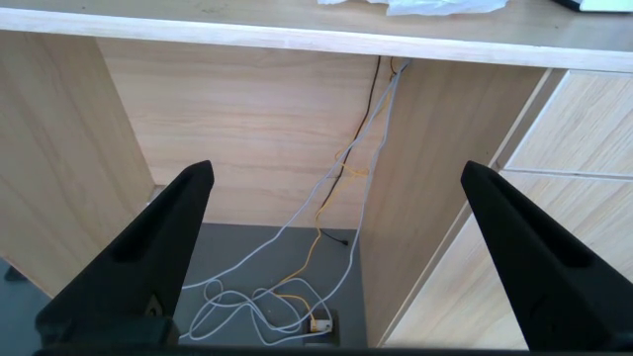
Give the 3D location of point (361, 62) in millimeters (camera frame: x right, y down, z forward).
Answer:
(106, -305, 827)

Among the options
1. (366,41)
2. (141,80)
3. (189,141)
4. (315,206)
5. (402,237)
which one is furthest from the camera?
(315,206)

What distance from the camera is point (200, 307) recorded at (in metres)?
1.10

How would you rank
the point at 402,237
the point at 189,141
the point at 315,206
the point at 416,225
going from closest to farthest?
the point at 416,225 < the point at 402,237 < the point at 189,141 < the point at 315,206

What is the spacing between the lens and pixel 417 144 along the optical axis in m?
0.68

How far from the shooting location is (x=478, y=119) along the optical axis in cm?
44.3

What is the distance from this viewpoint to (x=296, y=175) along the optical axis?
1105 mm

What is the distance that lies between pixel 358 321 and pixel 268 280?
13.20 inches

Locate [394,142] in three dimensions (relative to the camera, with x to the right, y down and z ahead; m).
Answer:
(0.192, -0.108, 0.849)

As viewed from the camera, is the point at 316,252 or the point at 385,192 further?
the point at 316,252

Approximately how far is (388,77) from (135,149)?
2.523 ft

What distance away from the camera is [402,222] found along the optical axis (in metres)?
0.75

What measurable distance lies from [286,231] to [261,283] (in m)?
0.22

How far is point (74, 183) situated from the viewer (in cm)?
76.7

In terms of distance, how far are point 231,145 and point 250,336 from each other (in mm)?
604

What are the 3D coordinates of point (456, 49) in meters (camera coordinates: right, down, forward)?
(0.113, -0.111, 0.273)

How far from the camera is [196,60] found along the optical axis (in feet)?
2.73

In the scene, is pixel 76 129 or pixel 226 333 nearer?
pixel 76 129

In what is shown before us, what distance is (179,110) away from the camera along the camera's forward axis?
3.076 ft

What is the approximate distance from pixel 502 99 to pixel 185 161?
0.95 meters

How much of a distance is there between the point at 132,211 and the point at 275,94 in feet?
1.86

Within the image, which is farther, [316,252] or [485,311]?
[316,252]

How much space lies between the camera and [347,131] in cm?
97.1
